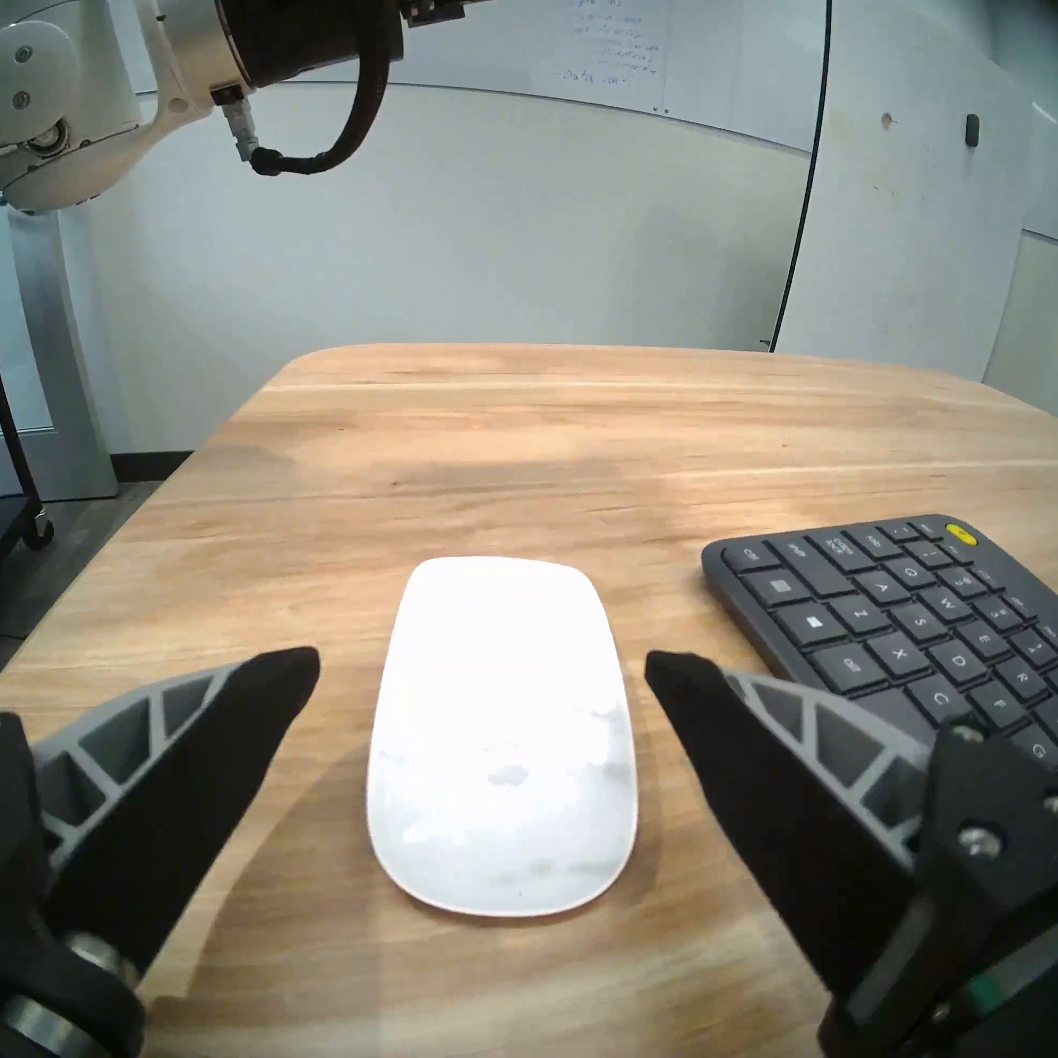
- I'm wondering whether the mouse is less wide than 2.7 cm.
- no
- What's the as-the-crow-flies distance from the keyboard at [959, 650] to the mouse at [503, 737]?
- Around 14.0 cm, point to point.
